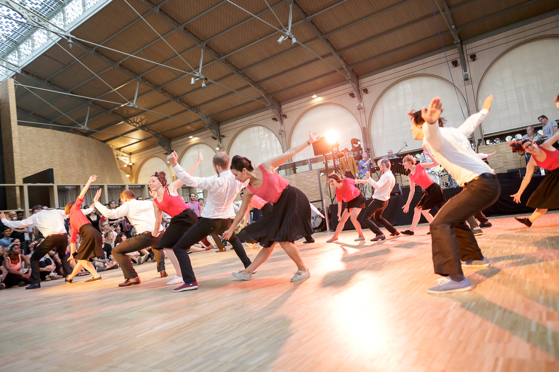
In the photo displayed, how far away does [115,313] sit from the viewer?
296 centimetres

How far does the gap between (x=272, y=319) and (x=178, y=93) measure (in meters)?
17.4

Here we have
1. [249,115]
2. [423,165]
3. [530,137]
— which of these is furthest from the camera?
[249,115]

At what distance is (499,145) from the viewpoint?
11.3 metres

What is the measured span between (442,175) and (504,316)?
37.2 ft

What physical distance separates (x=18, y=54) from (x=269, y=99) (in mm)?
12065

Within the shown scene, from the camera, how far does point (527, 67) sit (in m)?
12.9

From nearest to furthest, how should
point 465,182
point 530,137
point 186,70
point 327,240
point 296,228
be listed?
point 465,182, point 296,228, point 327,240, point 530,137, point 186,70

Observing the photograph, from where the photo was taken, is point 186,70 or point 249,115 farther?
point 249,115

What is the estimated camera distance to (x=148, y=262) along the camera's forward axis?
355 inches

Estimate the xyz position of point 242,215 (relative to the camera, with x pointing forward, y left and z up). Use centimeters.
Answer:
(335, 36, -29)

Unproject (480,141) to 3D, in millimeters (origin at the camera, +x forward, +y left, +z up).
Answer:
(12781, -7492, 1670)

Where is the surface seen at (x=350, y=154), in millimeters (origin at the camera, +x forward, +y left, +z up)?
(15766, -3240, 1462)

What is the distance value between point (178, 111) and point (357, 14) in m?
10.9

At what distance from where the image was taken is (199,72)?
1373 centimetres

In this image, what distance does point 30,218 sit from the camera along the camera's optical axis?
6203 millimetres

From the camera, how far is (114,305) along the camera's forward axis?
11.0 feet

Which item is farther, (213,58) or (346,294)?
(213,58)

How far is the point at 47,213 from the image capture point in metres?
6.11

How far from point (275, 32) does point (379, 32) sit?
13.5 ft

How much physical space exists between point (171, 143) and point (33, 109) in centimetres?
772

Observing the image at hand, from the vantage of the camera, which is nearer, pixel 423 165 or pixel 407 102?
pixel 423 165

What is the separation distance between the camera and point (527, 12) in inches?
492
